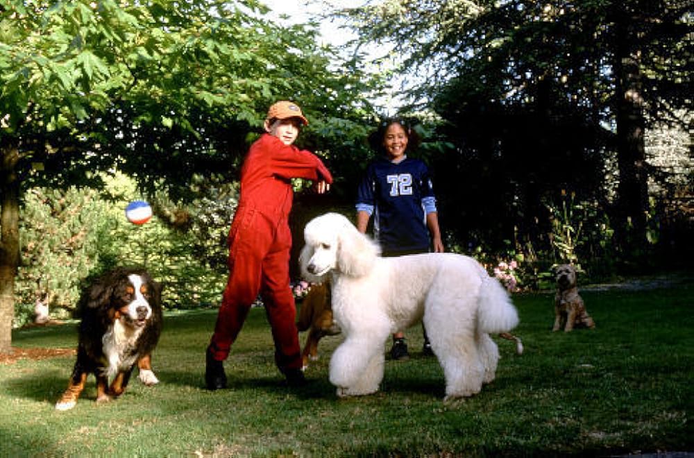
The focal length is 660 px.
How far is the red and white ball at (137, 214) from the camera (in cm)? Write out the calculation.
Edge pixels: (125, 212), (153, 212)
Physical size ≈ 28.7 cm
Apparent size = 153 - 125 = 28 px
Depth = focal length × physical size / apparent size = 660 × 28.7 / 28 = 676.5 cm
